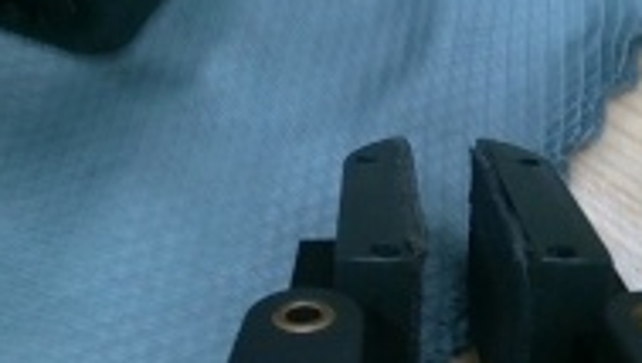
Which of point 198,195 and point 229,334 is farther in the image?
point 198,195

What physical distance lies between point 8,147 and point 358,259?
0.271 ft

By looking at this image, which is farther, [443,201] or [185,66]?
[185,66]

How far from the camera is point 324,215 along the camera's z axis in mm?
107

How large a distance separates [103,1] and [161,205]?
0.108ft

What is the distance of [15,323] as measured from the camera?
11.5cm

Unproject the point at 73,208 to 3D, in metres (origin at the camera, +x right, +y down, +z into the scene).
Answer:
(-0.040, 0.004, 0.123)

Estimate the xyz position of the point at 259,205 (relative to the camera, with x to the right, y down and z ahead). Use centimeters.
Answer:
(-0.9, 0.4, 11.2)

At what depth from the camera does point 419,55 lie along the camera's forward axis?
0.429 ft

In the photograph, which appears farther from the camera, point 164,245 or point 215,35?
point 215,35

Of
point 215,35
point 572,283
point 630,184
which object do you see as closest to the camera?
point 572,283

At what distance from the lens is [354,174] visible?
88 millimetres

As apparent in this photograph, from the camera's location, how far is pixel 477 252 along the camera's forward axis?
93mm

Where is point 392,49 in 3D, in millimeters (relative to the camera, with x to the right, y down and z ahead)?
(13, -24, 134)

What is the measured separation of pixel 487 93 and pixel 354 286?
66mm

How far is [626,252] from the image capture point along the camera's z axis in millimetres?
111

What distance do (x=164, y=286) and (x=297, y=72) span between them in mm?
45

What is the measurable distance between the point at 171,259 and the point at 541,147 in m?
0.061

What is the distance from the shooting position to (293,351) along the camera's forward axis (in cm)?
6.2

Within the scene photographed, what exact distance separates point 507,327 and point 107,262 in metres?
0.067

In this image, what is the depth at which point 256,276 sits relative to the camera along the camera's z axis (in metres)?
0.104

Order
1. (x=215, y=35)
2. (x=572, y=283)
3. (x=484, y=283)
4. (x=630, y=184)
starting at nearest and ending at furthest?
1. (x=572, y=283)
2. (x=484, y=283)
3. (x=630, y=184)
4. (x=215, y=35)

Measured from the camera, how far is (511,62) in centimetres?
13.0
